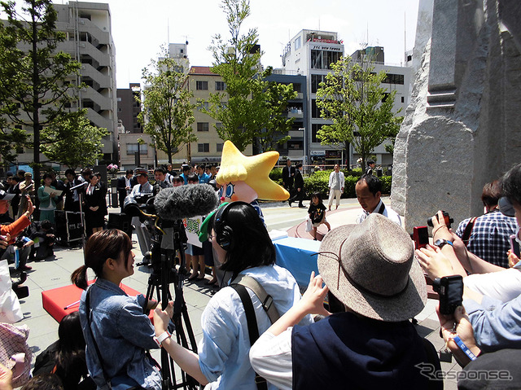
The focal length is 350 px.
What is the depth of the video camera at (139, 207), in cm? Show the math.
Opposite edges: (122, 210), (154, 210)
Actual size ≈ 35.0 cm
Size in pixels = 154 - 122 = 32 px
Depth = focal length * actual size / size in pixels = 350 * 35.0 / 32 = 382.8 cm
